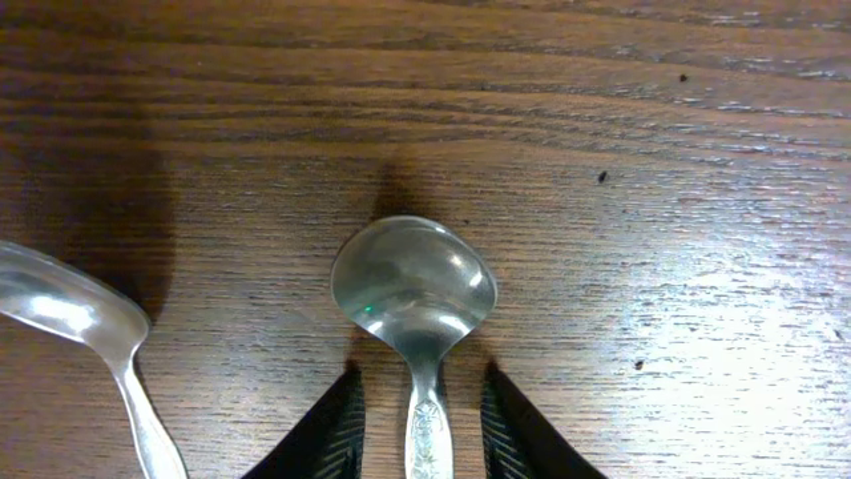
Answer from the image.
How far left or right, up or down, and forward or back must the fingertips move to reach the spoon at column 412, row 278? Roughly is fine. 2 mm to the left, then 32 mm up, then 3 mm back
